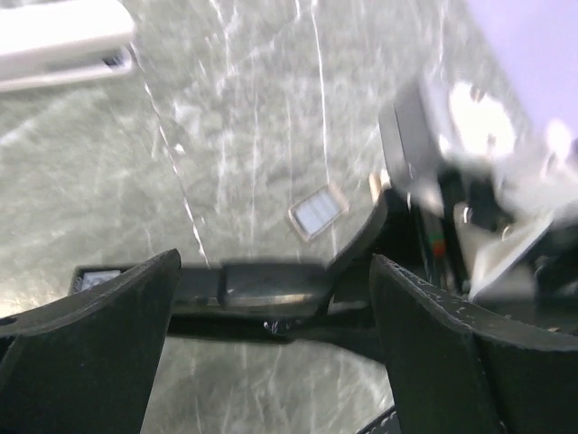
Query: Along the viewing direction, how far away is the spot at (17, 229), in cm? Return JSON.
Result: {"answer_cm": 21.4}
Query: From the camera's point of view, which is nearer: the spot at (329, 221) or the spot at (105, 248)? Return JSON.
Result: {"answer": "spot at (105, 248)"}
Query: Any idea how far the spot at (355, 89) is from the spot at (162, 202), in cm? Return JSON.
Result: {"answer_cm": 26.0}
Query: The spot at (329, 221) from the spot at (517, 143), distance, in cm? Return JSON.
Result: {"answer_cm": 20.4}
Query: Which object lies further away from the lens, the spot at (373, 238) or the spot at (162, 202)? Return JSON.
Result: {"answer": "spot at (162, 202)"}
